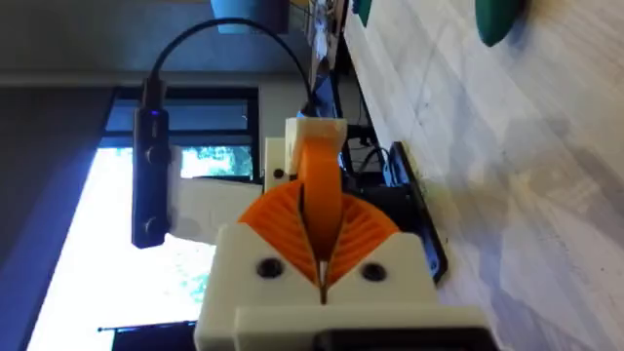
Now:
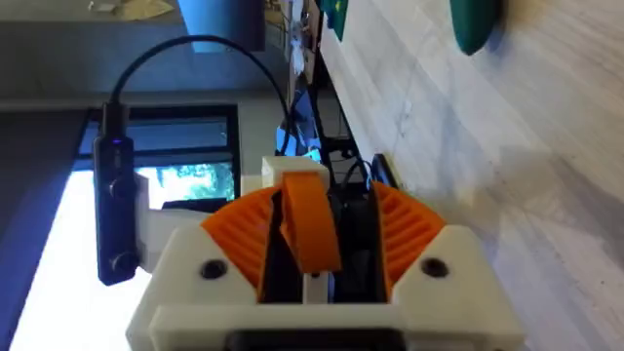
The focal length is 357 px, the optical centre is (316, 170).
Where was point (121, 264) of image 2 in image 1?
[152, 228]
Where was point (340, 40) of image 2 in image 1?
[365, 26]
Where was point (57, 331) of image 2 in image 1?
[82, 298]
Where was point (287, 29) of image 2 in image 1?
[311, 12]
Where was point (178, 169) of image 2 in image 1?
[199, 150]
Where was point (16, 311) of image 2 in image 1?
[46, 276]
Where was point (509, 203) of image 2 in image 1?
[519, 192]
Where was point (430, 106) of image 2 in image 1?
[449, 96]
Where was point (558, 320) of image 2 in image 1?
[558, 304]
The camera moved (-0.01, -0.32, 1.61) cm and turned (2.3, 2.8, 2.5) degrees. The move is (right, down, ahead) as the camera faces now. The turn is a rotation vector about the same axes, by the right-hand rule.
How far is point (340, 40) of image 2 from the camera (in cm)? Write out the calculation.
Match in image 1: (365, 26)
Lens distortion: small
Corrected for the turn = (365, 26) rotated by (-2.3, -2.8, -2.5) degrees = (341, 42)
Shift in y = 42 − 40 = 2 px, too small to triangulate
Depth ≈ 67.9 cm
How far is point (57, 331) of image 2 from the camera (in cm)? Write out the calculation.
Match in image 1: (82, 298)
Lens distortion: small
Corrected for the turn = (82, 298) rotated by (-2.3, -2.8, -2.5) degrees = (59, 330)
Shift in x = 59 − 57 = 2 px, too small to triangulate
Depth ≈ 215.4 cm
